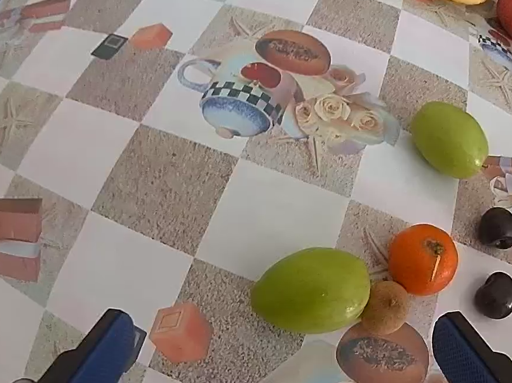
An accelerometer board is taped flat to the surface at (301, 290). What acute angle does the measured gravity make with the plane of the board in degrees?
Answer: About 66 degrees.
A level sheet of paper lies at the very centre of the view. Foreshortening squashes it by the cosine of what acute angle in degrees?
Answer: About 23 degrees.
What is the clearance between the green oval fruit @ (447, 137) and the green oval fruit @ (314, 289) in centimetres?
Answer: About 8.2 cm.
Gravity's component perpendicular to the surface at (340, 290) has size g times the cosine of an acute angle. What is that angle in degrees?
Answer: About 14 degrees.
